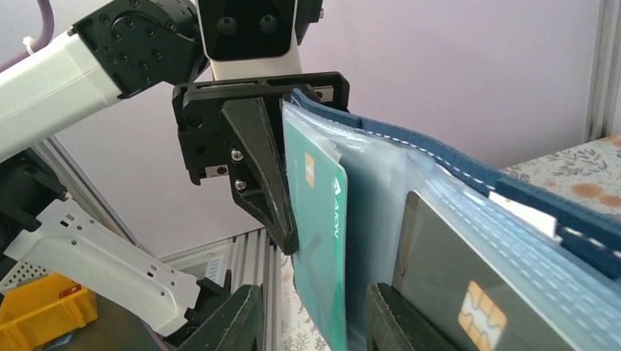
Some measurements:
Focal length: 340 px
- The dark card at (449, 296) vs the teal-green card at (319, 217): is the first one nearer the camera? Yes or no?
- Yes.
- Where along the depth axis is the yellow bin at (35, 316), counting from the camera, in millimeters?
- Approx. 621 millimeters.
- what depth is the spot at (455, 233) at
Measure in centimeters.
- Approx. 6.2 centimeters.
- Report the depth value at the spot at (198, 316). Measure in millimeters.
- Approx. 409 millimeters.
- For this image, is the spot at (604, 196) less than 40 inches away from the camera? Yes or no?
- Yes.
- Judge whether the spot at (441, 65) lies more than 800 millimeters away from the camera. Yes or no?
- No.
